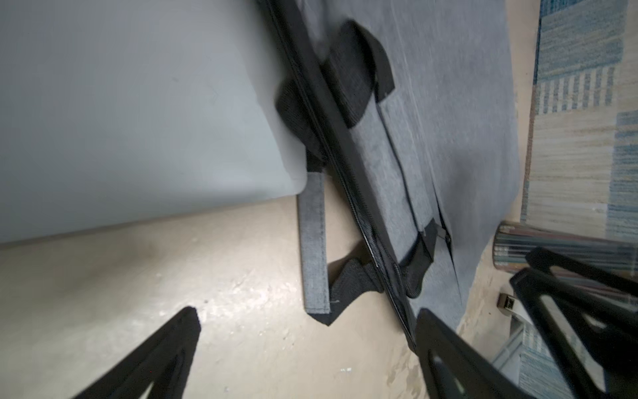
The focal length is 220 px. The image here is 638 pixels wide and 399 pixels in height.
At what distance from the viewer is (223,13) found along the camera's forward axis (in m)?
0.112

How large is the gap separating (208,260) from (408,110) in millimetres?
162

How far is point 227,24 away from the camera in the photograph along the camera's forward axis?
0.371 ft

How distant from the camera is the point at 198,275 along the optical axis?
12.8cm

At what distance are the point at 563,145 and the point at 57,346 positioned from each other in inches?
31.03

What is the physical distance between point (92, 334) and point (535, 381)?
2.696 feet

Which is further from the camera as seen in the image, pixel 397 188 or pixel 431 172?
pixel 431 172

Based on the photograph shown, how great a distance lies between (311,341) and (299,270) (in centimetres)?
5.7

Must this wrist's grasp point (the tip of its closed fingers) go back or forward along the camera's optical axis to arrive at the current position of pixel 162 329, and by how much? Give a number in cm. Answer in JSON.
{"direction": "back", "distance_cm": 1.9}

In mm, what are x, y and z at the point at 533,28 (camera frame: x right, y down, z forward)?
(449, -315, 450)

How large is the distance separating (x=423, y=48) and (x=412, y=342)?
9.89 inches

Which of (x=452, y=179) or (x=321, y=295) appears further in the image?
(x=452, y=179)

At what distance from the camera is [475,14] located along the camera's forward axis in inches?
8.27

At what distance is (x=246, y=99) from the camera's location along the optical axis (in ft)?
0.397

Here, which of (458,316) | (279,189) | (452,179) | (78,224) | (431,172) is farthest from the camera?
(458,316)

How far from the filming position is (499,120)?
0.925 feet

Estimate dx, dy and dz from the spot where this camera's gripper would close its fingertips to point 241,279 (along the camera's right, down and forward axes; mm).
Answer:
(-45, 0, 46)

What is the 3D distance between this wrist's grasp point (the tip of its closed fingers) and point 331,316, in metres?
0.094

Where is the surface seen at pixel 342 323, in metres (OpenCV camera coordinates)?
(0.026, 0.102, 0.190)

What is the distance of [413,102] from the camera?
0.165 metres

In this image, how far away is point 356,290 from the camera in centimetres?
19.2

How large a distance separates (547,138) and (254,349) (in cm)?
71.4

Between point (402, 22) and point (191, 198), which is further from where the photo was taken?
point (402, 22)

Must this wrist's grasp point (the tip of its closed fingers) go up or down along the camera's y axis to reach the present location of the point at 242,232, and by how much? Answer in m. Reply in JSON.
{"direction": "up", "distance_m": 0.029}

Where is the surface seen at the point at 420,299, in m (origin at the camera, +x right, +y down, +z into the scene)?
(0.106, 0.095, 0.217)

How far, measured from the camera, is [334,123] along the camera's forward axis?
120 millimetres

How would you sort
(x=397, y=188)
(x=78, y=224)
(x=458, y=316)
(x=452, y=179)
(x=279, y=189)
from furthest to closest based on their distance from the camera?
(x=458, y=316)
(x=452, y=179)
(x=397, y=188)
(x=279, y=189)
(x=78, y=224)
